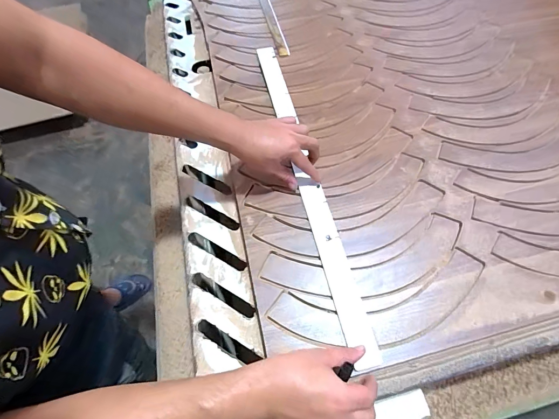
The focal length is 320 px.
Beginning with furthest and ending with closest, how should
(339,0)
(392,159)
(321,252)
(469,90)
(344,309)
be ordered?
(339,0), (469,90), (392,159), (321,252), (344,309)

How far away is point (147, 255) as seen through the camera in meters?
1.542

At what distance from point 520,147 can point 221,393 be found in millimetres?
698

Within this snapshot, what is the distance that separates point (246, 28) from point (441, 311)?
2.701 feet

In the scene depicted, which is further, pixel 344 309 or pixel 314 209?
pixel 314 209

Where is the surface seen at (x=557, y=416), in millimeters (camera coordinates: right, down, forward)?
(984, 731, 1082)

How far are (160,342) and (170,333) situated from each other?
2.6cm

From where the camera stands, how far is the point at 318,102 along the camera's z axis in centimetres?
71.1

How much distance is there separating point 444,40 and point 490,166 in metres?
0.417

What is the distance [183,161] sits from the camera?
676 mm

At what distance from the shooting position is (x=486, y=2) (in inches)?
35.12

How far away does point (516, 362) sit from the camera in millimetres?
563

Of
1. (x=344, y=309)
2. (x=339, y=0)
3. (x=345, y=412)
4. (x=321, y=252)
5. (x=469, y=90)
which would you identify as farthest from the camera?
(x=339, y=0)

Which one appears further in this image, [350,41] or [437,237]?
[350,41]

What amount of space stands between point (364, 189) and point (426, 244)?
14.7cm

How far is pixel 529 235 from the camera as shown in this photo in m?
0.530

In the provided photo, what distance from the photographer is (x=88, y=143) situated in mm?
1790

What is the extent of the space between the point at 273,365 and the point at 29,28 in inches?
17.85

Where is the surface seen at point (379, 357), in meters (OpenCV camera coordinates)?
(0.144, 0.212, 0.450)

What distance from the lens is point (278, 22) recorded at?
87.6 centimetres

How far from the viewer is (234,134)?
49.9 cm

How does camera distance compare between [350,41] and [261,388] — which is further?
[350,41]

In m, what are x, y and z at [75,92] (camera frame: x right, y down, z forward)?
(-0.244, -0.140, 0.397)
